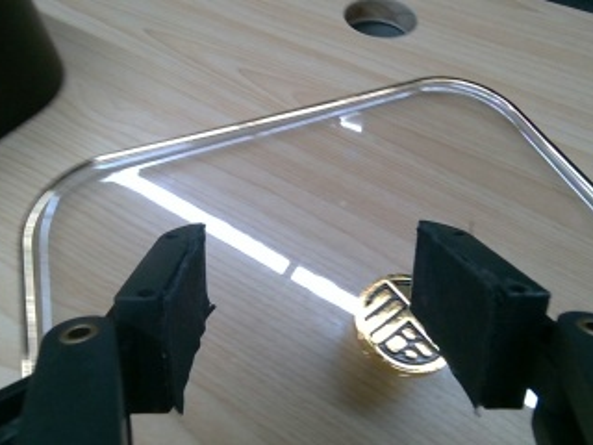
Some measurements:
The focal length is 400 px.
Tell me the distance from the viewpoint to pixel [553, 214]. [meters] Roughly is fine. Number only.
0.19
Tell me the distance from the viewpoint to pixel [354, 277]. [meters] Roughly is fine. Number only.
0.17
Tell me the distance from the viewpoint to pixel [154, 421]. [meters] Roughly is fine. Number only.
0.13
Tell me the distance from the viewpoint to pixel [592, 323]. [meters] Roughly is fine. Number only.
0.06
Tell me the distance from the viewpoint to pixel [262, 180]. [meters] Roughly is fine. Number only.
0.19
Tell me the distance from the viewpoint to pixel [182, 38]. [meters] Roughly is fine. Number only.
0.25
